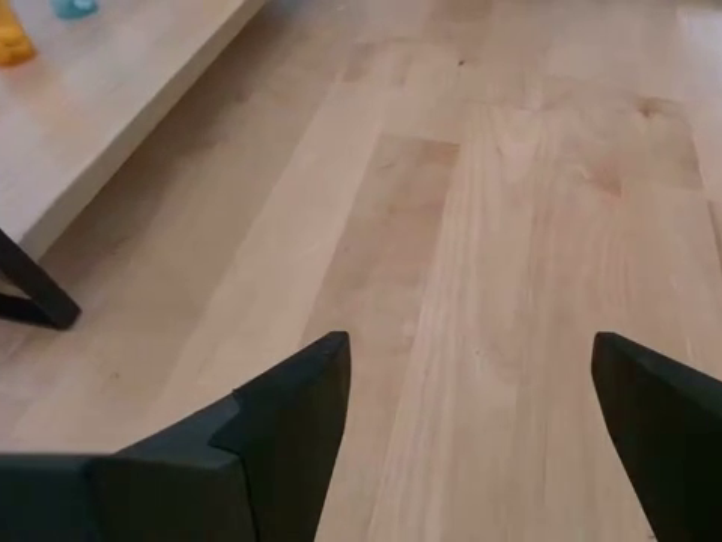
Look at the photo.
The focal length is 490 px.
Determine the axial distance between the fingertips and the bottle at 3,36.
17.3 cm
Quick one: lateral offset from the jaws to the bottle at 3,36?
Left: 22.3 cm
